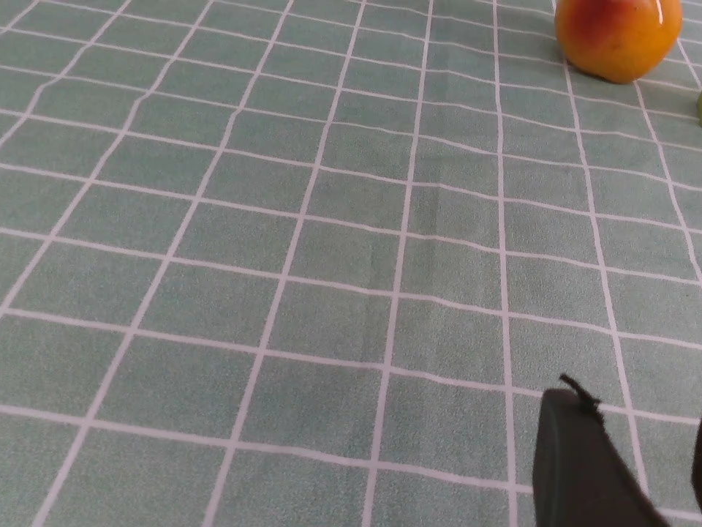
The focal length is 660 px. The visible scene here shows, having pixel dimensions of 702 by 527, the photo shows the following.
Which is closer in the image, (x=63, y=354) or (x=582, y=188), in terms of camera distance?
(x=63, y=354)

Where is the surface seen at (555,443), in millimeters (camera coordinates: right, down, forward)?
(30, 27, 96)

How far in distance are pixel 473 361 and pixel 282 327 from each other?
74 millimetres

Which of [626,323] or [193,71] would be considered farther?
[193,71]

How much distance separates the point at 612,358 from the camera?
0.260m

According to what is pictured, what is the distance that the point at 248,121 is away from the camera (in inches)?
13.52

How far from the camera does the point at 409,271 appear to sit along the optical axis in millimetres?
281

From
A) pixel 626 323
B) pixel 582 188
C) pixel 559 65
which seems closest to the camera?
pixel 626 323

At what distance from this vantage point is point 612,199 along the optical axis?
334mm

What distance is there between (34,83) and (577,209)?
28.0 centimetres

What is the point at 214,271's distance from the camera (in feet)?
0.878

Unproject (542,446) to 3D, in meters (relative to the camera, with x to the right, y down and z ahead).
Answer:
(0.033, 0.032, 0.112)

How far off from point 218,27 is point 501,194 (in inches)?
8.14

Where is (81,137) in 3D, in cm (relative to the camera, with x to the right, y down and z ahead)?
(-12.5, -5.8, 31.8)

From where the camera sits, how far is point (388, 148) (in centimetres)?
34.1

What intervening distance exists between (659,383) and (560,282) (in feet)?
0.193

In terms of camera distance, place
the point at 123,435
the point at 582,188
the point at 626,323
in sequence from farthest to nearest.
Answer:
1. the point at 582,188
2. the point at 626,323
3. the point at 123,435

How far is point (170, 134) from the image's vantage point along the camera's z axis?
1.076 ft

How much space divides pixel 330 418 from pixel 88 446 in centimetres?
7.6

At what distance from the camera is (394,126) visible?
1.169 ft

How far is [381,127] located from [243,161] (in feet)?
0.262

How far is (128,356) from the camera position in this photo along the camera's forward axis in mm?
236

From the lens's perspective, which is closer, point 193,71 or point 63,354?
point 63,354
